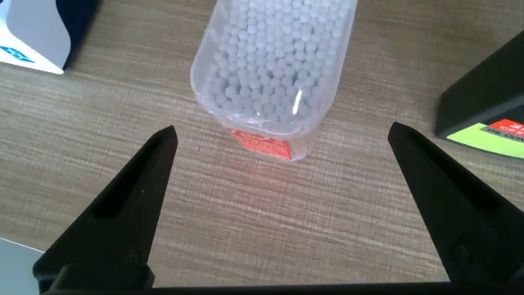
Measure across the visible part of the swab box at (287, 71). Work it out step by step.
True size: about 6.0 cm
Edge pixels: (198, 50), (338, 84)
Size in pixels = sqrt((338 - 198)^2 + (84 - 50)^2) = 144 px
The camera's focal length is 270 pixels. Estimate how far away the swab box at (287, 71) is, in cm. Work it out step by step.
Depth = focal length * true size / size in pixels = 270 * 6.0 / 144 = 11.2 cm
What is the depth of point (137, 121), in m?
0.191
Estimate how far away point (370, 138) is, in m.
0.171
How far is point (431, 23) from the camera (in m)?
0.183
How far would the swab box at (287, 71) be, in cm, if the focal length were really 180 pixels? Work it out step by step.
Depth = focal length * true size / size in pixels = 180 * 6.0 / 144 = 7.5 cm
